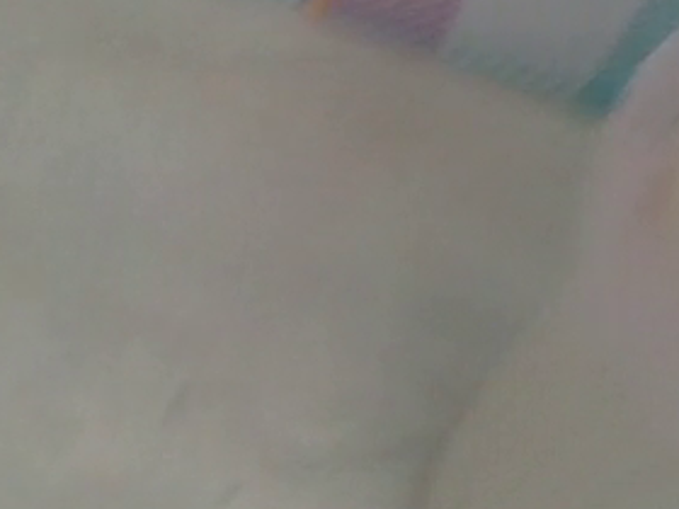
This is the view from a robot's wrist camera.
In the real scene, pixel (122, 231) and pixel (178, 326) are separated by 5.4 cm, point to point.
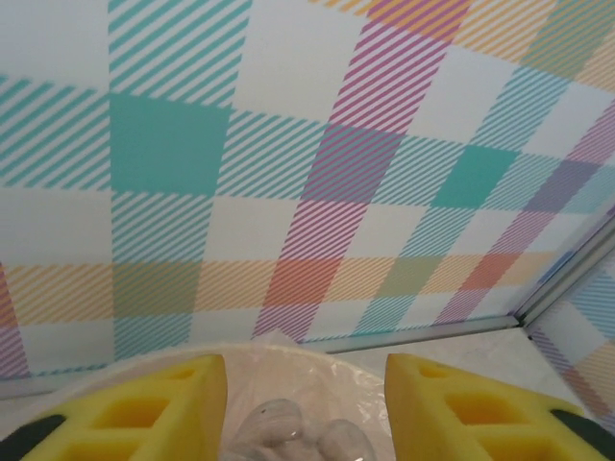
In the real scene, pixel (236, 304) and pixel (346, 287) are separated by 15.3 cm, point to point.
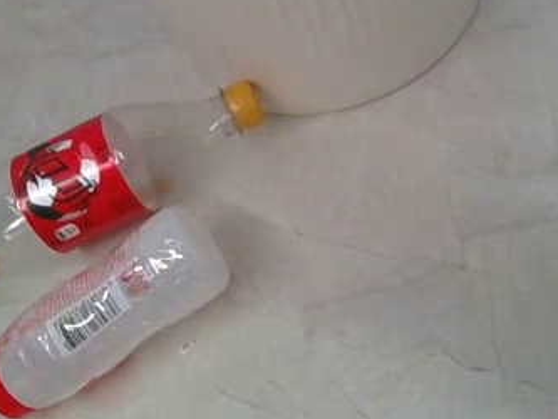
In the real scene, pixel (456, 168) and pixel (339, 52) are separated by 9.6 cm, point to point.
